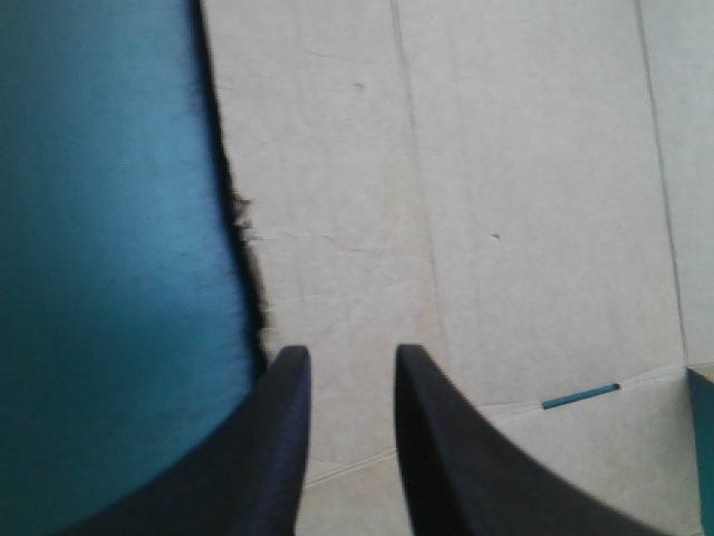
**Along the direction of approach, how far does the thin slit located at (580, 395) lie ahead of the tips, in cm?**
Around 14.9 cm to go.

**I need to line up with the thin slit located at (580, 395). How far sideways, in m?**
From here, 0.123 m right.

